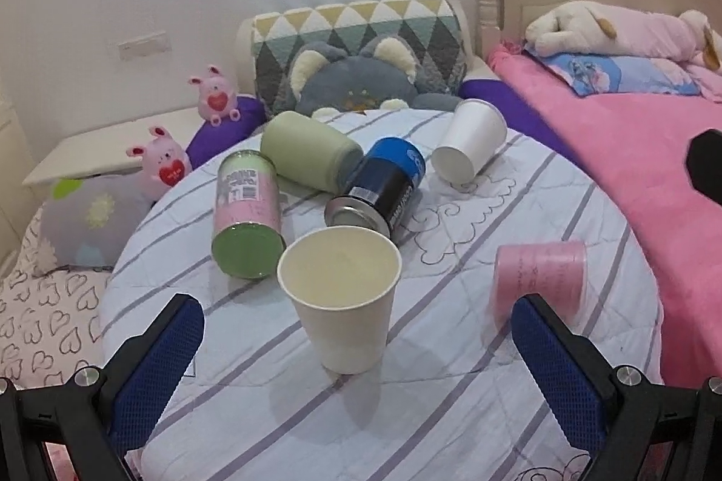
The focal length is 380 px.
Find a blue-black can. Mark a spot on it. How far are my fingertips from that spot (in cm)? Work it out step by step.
Where the fingertips would meet: at (354, 286), depth ≈ 13.1 cm
Blue-black can: at (381, 188), depth ≈ 33.0 cm
Forward = object depth − fingertip depth = 33.0 − 13.1 = 19.9 cm
Right of the fingertips ≈ 2.4 cm
Down from the fingertips ≈ -3.6 cm
Straight-line distance = √(forward² + right² + down²) = √(19.9² + 2.4² + (-3.6)²) = 20.4 cm
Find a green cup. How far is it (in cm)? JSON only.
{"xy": [308, 151], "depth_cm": 40.6}
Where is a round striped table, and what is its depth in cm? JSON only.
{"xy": [364, 444], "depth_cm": 19.8}
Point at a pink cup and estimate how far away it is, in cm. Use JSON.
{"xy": [539, 278], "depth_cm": 23.2}
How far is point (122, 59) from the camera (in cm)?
126.3
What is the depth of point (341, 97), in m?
1.011
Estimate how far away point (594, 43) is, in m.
0.975
